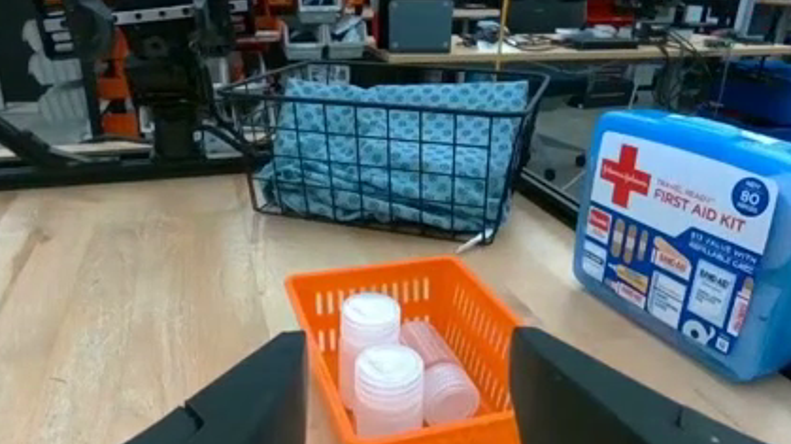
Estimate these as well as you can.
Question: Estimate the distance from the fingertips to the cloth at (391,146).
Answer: 44.1 cm

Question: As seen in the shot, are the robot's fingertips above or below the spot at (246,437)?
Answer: above

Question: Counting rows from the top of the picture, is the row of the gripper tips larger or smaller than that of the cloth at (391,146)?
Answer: larger

